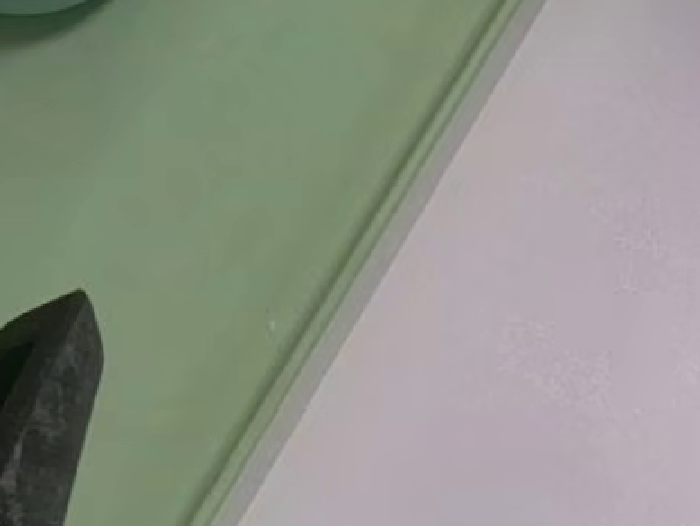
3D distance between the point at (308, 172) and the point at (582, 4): 8.3 centimeters
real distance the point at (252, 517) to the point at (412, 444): 3.9 centimeters
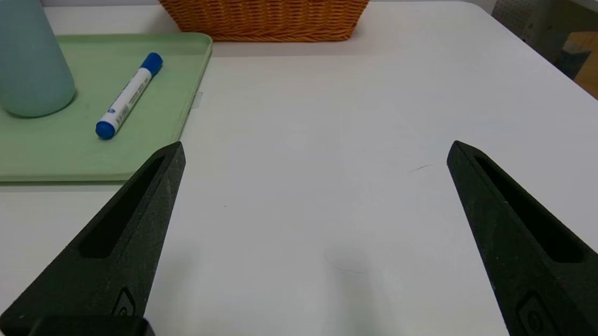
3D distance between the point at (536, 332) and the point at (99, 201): 26.0 centimeters
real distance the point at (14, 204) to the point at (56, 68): 13.8 centimeters
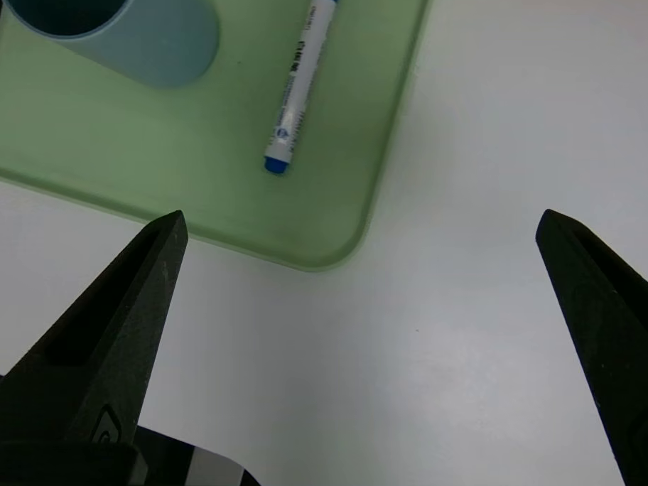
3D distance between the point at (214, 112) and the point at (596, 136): 23.6 centimeters
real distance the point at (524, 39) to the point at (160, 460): 45.5 centimeters
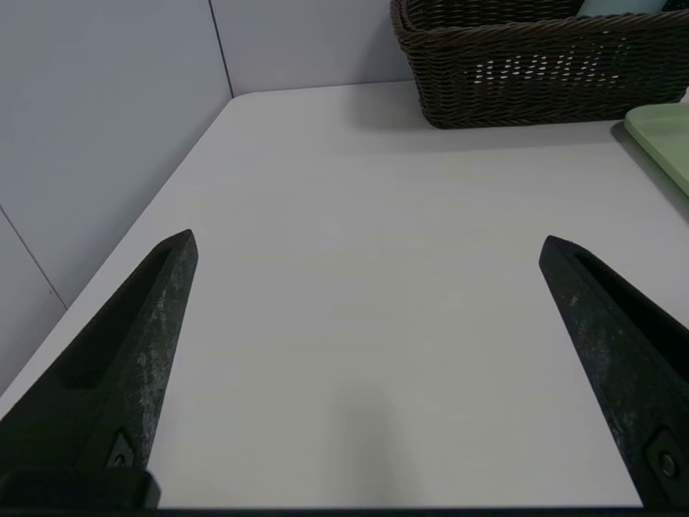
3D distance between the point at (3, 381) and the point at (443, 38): 40.2 centimeters
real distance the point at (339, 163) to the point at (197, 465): 29.9 centimeters
